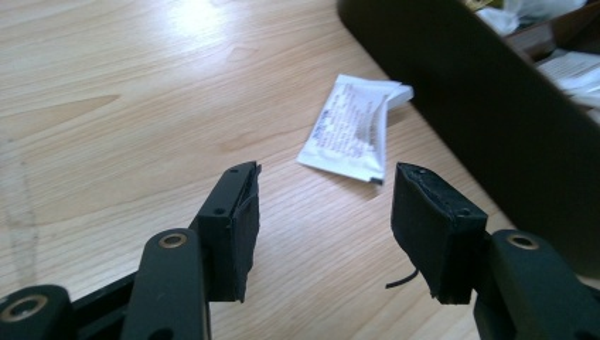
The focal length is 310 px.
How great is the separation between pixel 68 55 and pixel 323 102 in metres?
0.146

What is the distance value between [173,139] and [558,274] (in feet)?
0.506

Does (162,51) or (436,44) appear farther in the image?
(162,51)

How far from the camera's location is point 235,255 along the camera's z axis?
0.239ft

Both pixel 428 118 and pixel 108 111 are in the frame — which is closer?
pixel 108 111

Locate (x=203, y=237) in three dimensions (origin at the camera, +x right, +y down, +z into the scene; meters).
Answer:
(-0.023, 0.016, 0.072)

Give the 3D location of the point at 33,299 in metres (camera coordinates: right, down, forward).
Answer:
(-0.046, 0.022, 0.053)

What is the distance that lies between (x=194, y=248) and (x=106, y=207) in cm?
9.5

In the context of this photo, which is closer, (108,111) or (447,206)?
(447,206)

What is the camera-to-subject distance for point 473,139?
0.524 feet

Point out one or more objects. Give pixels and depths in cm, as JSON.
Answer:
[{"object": "white sachet", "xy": [350, 128], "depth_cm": 16.7}, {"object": "brown tray", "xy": [483, 119], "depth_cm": 15.0}]

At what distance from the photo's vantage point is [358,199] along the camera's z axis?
15.5 cm

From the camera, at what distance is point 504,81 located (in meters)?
0.134

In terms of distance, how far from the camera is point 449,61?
15.4cm

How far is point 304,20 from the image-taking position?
21.2 centimetres

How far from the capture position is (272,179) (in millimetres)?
154

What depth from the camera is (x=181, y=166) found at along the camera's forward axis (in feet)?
0.492

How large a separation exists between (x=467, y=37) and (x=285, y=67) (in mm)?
99
